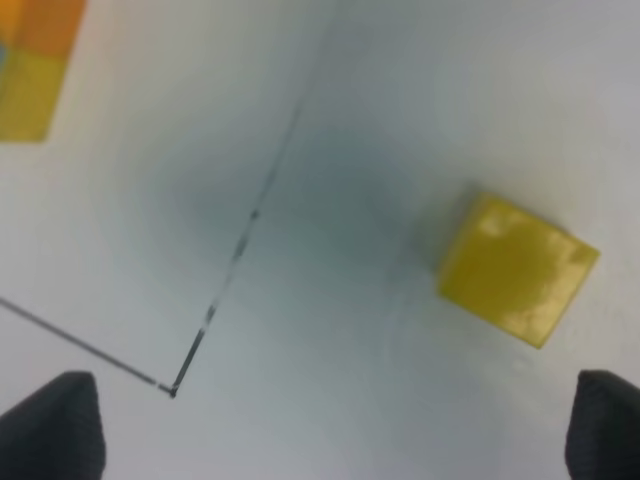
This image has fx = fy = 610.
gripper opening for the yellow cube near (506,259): 0.047 metres.
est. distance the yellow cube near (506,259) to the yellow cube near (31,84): 0.214 metres.
